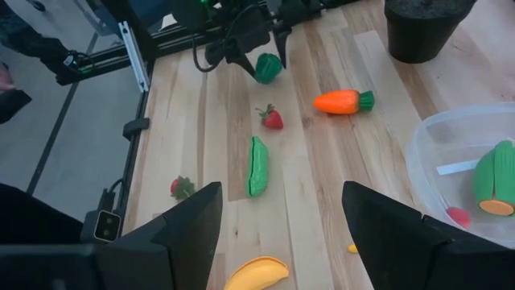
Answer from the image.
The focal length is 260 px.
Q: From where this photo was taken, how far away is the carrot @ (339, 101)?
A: Roughly 16.1 inches.
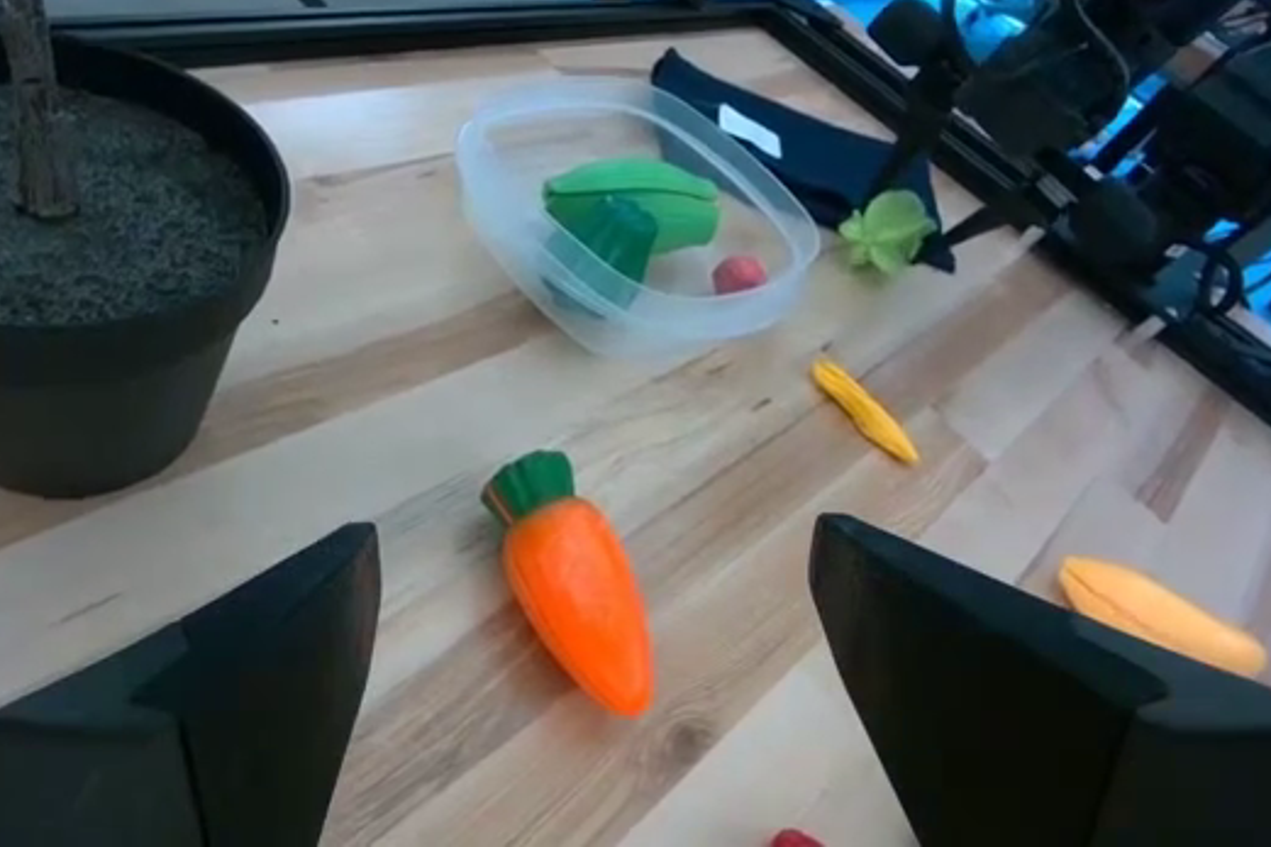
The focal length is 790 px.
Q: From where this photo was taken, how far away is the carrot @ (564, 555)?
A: Roughly 10.2 inches.
